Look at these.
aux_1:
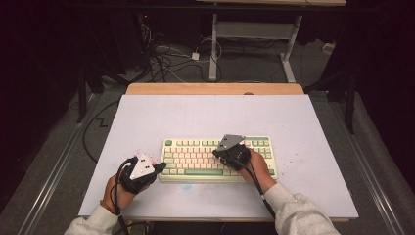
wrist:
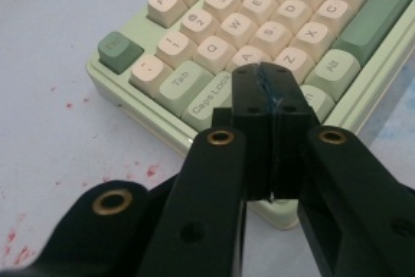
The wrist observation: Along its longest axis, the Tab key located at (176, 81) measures 2.5 centimetres.
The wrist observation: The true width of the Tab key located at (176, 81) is 1.6 centimetres.
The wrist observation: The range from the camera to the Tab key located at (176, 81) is 15.2 centimetres.
